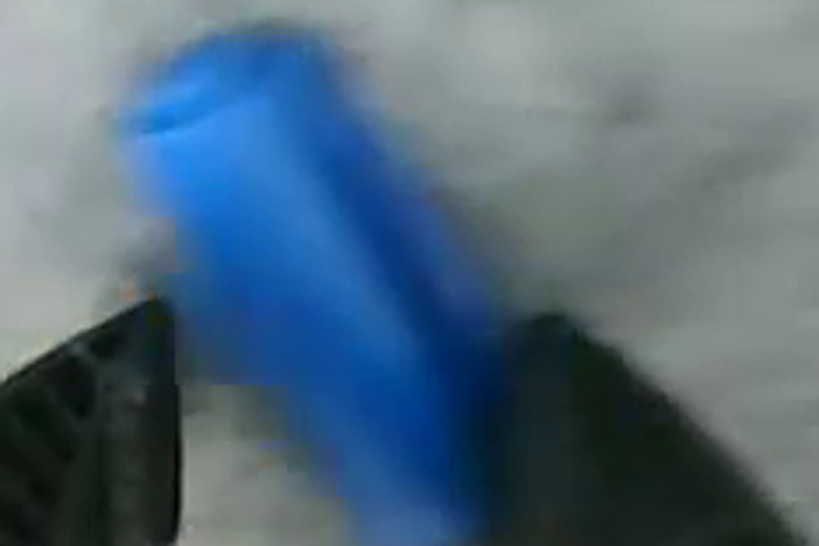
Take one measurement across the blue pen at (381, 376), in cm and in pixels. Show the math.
Actual size ≈ 1.7 cm
Edges: (303, 434), (490, 298)
Size in the image = sqrt((490 - 303)^2 + (434 - 298)^2) = 231 px
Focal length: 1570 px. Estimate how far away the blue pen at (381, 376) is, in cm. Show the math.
Distance from the camera = focal length * actual size / size in the image = 1570 * 1.7 / 231 = 11.6 cm
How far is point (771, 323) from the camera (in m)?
0.12
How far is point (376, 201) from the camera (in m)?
0.11
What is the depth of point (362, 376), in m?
0.11
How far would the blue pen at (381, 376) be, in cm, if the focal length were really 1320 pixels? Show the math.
Distance from the camera = focal length * actual size / size in the image = 1320 * 1.7 / 231 = 9.7 cm
